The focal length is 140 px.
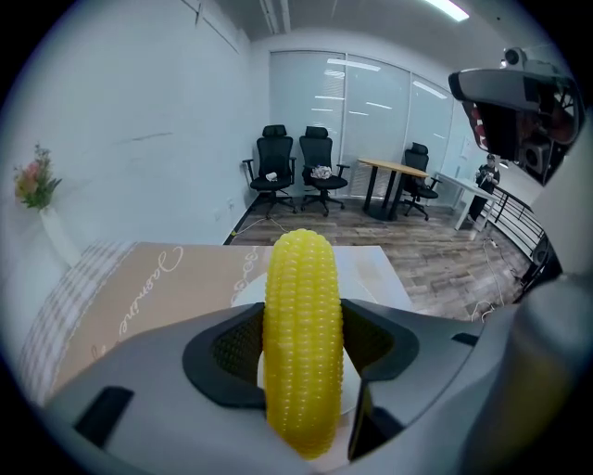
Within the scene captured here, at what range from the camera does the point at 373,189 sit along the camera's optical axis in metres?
2.24

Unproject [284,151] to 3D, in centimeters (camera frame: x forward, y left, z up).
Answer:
(179.5, 18.7, 116.6)

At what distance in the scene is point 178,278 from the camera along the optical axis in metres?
0.17

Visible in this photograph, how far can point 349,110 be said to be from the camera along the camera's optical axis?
1598 millimetres

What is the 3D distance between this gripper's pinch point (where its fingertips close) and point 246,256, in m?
0.14

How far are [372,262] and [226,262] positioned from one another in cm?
23.7

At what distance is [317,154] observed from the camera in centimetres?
183.2

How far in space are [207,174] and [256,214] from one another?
3.081 ft

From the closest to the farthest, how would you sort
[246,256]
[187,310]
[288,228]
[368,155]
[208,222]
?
[187,310], [246,256], [208,222], [288,228], [368,155]

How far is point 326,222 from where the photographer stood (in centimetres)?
175.2

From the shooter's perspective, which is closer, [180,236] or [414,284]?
[180,236]

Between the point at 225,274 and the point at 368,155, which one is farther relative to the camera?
the point at 368,155

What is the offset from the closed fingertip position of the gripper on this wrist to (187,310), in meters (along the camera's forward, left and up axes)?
(0.024, 0.145, -0.040)

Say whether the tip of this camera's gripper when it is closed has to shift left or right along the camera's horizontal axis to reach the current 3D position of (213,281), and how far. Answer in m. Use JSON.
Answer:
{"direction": "left", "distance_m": 0.127}

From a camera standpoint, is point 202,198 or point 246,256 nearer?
point 246,256

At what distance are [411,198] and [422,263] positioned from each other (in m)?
1.71

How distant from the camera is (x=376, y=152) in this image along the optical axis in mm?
1924

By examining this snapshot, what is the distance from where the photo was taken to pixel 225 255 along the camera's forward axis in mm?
218

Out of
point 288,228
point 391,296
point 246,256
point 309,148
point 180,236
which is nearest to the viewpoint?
point 391,296

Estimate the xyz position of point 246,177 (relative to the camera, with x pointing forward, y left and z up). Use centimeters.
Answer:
(172.9, 68.3, 75.9)

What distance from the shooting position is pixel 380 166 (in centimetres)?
130.0

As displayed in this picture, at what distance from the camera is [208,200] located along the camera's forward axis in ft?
3.35

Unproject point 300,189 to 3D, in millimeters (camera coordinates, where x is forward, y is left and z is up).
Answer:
(2295, -41, 757)

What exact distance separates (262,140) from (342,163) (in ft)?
4.18

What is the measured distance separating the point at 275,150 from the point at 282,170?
0.29 m

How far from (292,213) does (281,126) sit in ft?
4.12

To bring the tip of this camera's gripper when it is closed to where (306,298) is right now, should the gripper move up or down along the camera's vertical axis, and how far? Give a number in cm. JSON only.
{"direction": "up", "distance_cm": 1.9}
